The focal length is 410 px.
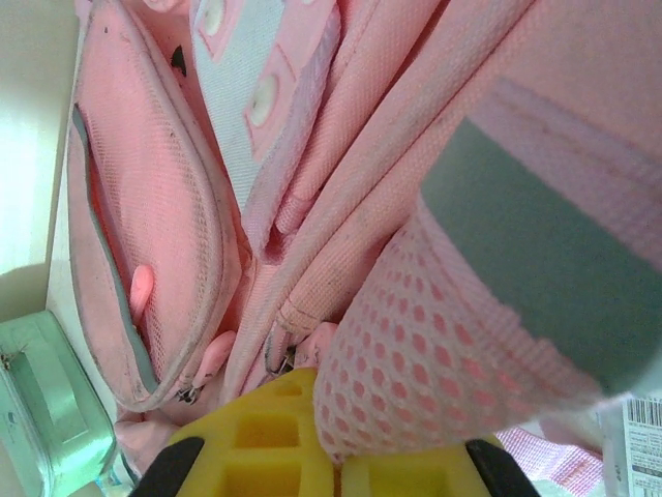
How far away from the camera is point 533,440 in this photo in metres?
0.188

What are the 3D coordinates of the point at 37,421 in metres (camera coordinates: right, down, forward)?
(-0.387, 0.230, 0.534)

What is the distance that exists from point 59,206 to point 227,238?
51.2cm

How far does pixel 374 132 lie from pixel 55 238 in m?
0.626

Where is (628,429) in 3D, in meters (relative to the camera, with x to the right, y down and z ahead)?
(0.114, 0.069, 0.153)

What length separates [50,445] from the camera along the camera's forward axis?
0.527 m

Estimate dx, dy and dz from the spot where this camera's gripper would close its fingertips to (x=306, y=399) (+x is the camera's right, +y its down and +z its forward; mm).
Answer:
(-6, -5, -18)

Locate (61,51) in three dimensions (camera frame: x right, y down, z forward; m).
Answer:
(-0.281, -0.207, 0.423)

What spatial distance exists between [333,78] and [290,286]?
4.8cm

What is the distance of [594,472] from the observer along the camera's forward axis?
6.88 inches

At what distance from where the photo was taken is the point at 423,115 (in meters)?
0.071

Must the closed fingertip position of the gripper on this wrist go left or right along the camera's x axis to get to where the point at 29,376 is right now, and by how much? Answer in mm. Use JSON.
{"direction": "left", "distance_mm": 419}

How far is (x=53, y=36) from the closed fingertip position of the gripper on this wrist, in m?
0.490

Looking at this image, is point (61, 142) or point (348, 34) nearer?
point (348, 34)

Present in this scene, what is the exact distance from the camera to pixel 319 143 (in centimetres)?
9.1

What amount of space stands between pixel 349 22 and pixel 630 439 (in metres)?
0.178

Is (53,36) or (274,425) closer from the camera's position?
(274,425)

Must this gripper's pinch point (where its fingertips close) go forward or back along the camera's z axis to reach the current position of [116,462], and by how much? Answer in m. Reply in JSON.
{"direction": "forward", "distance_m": 0.488}

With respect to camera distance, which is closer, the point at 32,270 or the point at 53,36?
the point at 53,36

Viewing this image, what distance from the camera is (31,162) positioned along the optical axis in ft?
1.629

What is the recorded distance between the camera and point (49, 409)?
54.8cm

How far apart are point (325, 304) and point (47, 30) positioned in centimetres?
47.5

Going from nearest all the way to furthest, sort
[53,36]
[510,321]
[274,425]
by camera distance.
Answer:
[510,321] < [274,425] < [53,36]

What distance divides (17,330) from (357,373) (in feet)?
2.358

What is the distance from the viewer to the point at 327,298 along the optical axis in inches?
3.68

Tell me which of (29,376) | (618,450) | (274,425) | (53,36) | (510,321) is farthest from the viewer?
(29,376)

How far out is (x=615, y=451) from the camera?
16.1cm
